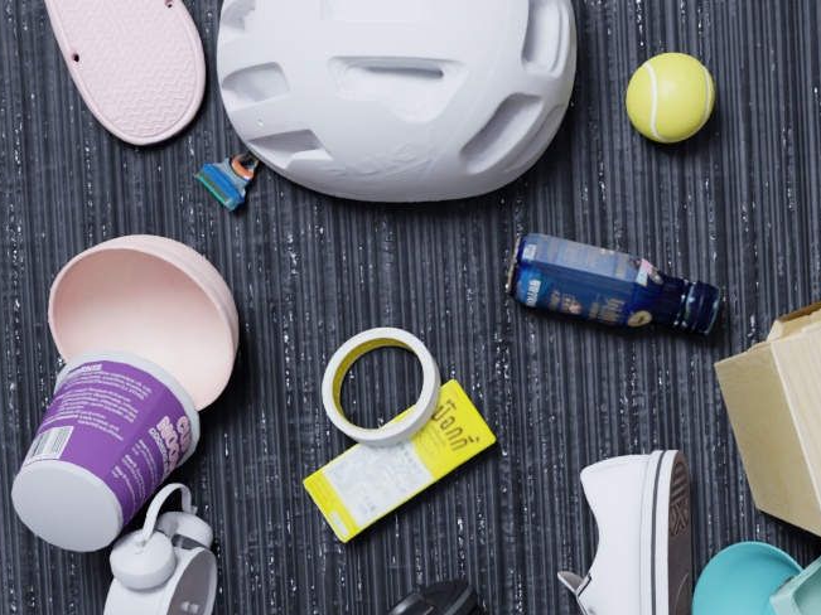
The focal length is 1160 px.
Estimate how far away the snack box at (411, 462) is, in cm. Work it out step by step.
Edge pixels: (320, 512), (475, 408)
True size: about 15.1 cm
Size in the image = sqrt((475 - 320)^2 + (512 - 408)^2) = 187 px
Distance from the camera = focal length * true size / size in the image = 1160 * 15.1 / 187 = 93.7 cm
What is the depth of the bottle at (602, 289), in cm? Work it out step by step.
Edge pixels: (512, 264), (719, 310)
True size: about 16.4 cm
Size in the image = sqrt((719 - 512)^2 + (310 - 264)^2) = 212 px
Distance from the camera = focal length * true size / size in the image = 1160 * 16.4 / 212 = 89.7 cm
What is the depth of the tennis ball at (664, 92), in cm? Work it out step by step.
Edge pixels: (668, 52), (668, 144)
True size: about 6.9 cm
Size in the image = 144 - 52 = 92 px
Distance from the camera = focal length * true size / size in the image = 1160 * 6.9 / 92 = 87.0 cm
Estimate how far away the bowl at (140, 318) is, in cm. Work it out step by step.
Edge pixels: (53, 281), (238, 348)
True size: about 15.5 cm
Size in the image = sqrt((238 - 53)^2 + (348 - 281)^2) = 197 px
Distance from the camera = focal length * true size / size in the image = 1160 * 15.5 / 197 = 91.3 cm
